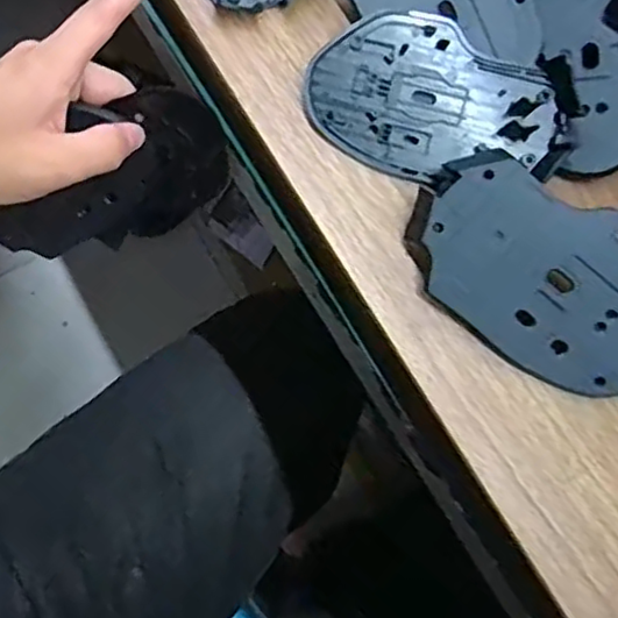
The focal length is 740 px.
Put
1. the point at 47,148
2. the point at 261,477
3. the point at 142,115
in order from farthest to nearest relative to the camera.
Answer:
the point at 261,477
the point at 142,115
the point at 47,148

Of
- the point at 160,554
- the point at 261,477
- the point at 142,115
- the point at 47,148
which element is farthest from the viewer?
the point at 261,477

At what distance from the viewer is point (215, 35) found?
1.144 ft

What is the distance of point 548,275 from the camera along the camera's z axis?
331 millimetres

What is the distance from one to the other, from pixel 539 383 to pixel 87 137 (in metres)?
0.231

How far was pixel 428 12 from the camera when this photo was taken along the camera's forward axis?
1.129ft

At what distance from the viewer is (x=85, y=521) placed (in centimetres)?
50.0

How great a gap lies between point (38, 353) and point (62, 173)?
807 mm

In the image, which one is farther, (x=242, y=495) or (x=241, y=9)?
(x=242, y=495)

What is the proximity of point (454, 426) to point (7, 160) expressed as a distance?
0.753ft

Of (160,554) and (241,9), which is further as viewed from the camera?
(160,554)

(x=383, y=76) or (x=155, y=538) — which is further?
(x=155, y=538)

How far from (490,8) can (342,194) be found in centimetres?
11.2

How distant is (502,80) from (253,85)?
115 mm

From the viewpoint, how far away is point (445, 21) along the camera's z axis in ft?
1.127

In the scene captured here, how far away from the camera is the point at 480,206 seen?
325 mm

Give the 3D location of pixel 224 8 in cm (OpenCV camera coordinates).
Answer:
(-4.1, -15.0, 34.9)

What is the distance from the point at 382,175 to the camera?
348 mm

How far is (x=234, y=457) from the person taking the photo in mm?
553

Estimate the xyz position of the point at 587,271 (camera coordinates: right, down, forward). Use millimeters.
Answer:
(113, -18, 330)

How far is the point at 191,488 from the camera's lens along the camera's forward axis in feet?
1.738

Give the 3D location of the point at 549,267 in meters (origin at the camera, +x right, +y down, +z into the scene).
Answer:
(0.099, -0.020, 0.329)

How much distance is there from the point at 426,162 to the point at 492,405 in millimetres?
109
